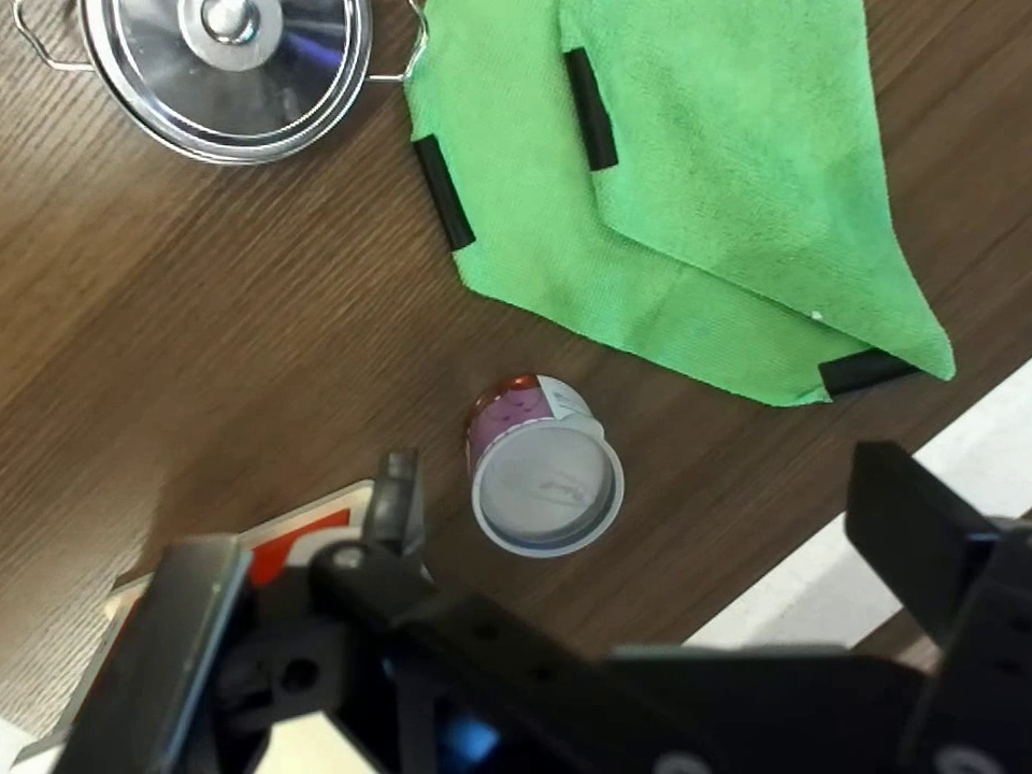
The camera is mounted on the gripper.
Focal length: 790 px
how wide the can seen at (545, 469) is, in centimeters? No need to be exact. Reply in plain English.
The can seen at (545, 469) measures 6 cm across.

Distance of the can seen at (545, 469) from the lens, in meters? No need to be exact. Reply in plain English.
In this image, the depth of the can seen at (545, 469) is roughly 0.34 m.

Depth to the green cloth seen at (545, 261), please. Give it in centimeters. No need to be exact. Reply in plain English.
The distance from the camera to the green cloth seen at (545, 261) is 35 cm.

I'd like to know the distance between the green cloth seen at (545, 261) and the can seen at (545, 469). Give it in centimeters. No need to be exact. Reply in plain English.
The distance from the green cloth seen at (545, 261) to the can seen at (545, 469) is 9 cm.

